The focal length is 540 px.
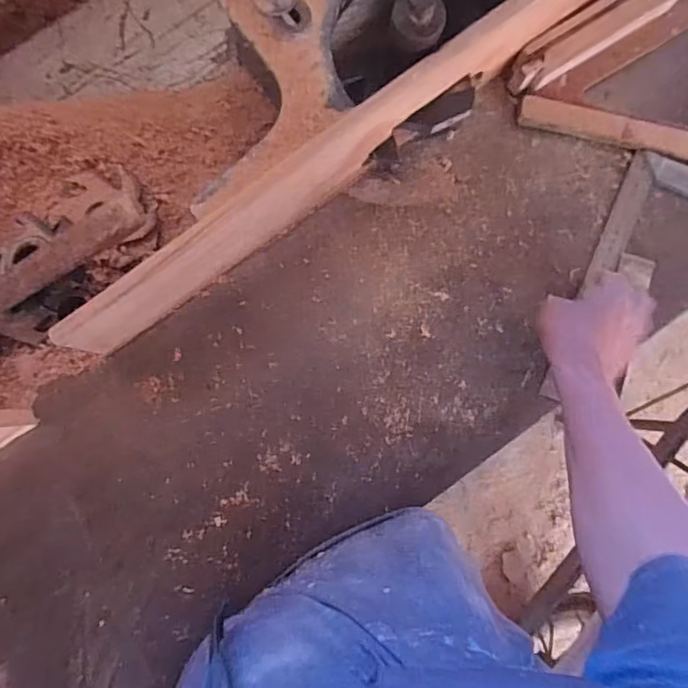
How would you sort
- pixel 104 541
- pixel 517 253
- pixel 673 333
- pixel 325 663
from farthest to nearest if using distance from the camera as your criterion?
pixel 673 333 → pixel 517 253 → pixel 104 541 → pixel 325 663

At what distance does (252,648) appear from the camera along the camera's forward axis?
1.206 feet

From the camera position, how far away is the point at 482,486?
1.41 meters

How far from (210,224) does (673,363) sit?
1.43 m

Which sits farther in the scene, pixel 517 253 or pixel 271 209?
pixel 517 253

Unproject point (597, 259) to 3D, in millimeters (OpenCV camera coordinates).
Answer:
(284, -94, 624)

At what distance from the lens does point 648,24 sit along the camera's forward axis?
2.137ft

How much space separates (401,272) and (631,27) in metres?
0.37

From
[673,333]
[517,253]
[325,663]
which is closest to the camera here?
[325,663]

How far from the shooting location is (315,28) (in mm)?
501

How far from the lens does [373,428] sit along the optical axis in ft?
1.93

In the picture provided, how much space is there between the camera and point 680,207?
2.082ft

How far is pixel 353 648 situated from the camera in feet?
1.16

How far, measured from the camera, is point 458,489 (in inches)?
55.52

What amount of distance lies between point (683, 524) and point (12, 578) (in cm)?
62.9

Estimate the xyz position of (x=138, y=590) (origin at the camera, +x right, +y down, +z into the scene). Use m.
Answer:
(-0.222, 0.266, 0.558)

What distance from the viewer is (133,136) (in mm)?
597

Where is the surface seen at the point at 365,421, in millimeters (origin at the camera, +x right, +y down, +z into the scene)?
(22, 85, 587)

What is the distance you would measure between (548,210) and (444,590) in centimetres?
42.8

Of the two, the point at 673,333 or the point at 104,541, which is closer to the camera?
the point at 104,541

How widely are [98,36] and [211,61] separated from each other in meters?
0.13

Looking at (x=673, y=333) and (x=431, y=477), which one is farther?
(x=673, y=333)

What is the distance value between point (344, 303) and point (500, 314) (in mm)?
175
